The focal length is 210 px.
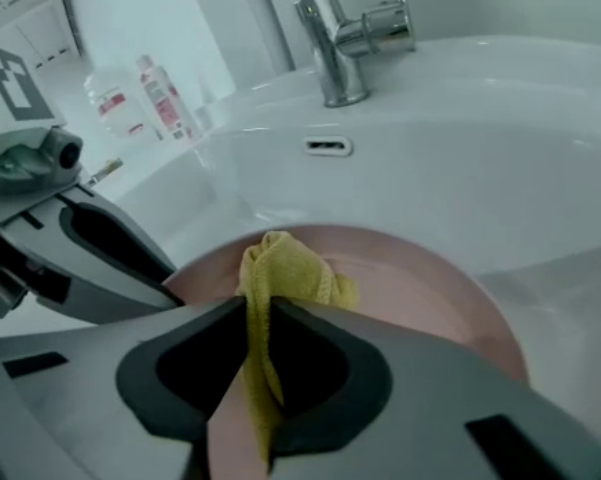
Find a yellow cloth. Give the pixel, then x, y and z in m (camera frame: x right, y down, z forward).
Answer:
[290, 263], at (-0.005, 0.014, 0.122)

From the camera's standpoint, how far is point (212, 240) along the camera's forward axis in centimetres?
31.7

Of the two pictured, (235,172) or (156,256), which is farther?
(235,172)

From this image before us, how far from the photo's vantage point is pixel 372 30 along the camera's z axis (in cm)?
11.5

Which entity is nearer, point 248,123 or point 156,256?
point 156,256

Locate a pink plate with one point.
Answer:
(428, 281)

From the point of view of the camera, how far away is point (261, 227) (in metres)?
0.31

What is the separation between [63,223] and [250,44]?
0.47m

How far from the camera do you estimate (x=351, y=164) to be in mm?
177

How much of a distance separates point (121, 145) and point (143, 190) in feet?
3.74

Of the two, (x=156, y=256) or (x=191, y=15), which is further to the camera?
(x=191, y=15)

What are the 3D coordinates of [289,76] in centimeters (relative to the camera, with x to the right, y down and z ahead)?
(-0.7, -23.3, 24.2)

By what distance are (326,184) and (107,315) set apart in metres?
0.20

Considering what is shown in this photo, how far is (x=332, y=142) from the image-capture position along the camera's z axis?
175 millimetres

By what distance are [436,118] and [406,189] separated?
5.7 cm

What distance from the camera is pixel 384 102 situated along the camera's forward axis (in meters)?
0.16

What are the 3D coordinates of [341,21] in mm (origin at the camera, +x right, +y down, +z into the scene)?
(48, -186, 123)

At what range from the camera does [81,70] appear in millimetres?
898

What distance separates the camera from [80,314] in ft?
0.21
